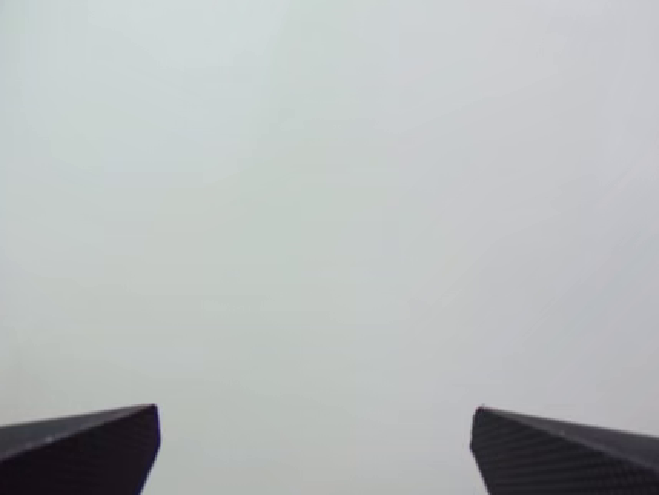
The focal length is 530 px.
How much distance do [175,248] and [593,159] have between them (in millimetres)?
479

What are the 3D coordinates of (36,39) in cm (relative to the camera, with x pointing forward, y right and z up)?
(58.3, -38.1, 28.1)

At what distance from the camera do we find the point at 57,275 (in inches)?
22.98

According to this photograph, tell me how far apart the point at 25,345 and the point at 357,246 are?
43.4cm

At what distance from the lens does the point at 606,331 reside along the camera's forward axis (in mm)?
548

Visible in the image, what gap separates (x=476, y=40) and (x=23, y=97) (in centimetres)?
55.6

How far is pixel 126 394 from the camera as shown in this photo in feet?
1.906

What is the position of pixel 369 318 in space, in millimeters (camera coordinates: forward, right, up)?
(562, 43, -76)

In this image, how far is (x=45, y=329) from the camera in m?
0.586

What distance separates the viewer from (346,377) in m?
0.565

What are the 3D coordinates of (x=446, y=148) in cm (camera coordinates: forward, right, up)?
(55.2, 12.4, 10.6)

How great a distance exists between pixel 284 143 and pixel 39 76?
340 mm

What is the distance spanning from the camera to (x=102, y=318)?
0.581 m

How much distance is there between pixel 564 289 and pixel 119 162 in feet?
1.718

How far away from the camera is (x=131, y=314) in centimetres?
57.8

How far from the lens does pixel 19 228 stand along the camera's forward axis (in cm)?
58.6

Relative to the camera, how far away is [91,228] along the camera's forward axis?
57.9cm

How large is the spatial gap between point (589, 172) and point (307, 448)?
444 mm
